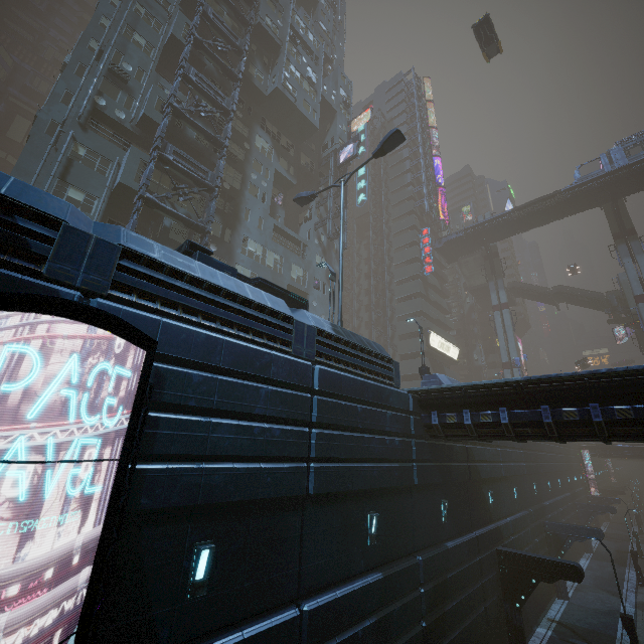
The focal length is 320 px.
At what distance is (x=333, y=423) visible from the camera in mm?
9945

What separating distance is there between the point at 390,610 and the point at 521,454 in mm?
20398

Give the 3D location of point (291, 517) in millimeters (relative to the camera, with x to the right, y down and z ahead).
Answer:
(-789, 5033, 8281)

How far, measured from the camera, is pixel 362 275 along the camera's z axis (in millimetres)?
55938

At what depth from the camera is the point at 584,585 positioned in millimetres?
26469

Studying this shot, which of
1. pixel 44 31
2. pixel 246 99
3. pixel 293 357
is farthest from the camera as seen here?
pixel 44 31

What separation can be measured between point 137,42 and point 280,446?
105ft

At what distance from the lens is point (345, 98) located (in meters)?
42.5

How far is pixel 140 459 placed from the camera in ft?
19.9

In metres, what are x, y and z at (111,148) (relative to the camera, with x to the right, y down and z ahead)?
(-13.76, -11.33, 21.02)

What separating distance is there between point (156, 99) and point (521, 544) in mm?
38638

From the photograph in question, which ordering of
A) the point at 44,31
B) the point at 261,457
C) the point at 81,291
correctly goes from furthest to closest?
the point at 44,31
the point at 261,457
the point at 81,291

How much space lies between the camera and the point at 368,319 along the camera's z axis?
52.1 meters

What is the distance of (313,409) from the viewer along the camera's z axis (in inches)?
375

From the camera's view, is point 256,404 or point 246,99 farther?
point 246,99

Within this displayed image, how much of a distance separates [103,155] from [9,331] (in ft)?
68.8

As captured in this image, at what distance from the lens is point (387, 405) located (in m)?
12.5

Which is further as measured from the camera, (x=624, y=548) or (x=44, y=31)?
(x=44, y=31)

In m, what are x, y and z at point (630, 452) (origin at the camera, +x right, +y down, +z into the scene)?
(45.62, 19.27, 47.62)

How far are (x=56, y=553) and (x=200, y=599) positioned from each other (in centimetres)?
286

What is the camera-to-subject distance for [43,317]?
17.4 feet

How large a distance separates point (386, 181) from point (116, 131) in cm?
4656

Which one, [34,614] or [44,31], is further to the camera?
[44,31]
